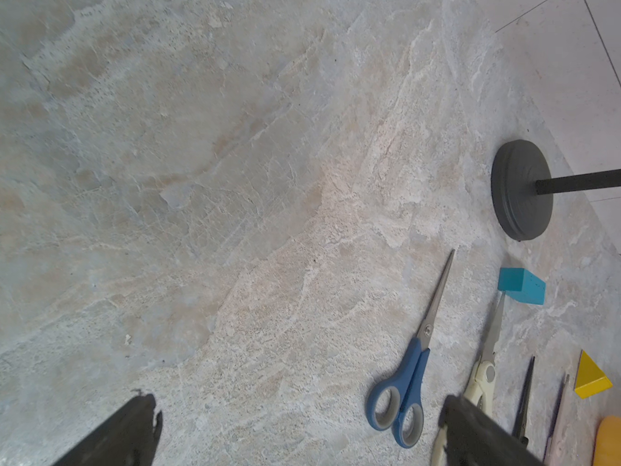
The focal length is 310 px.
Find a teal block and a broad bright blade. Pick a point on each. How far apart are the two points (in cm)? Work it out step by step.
Teal block: pixel (519, 283), depth ≈ 32.6 cm
Broad bright blade: pixel (492, 339), depth ≈ 32.2 cm
Difference in the image plane ≈ 6.2 cm
Depth difference = 32.6 - 32.2 = 0.4 cm
Total distance = √(difference in the image plane² + depth difference²) = √(6.2² + 0.4²) = 6.2 cm
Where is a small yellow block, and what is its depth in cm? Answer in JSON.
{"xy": [593, 381], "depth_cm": 41.7}
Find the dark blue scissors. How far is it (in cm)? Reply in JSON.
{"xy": [403, 384], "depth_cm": 25.3}
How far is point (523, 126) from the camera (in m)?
0.391
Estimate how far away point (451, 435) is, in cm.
8.6
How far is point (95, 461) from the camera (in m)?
0.067
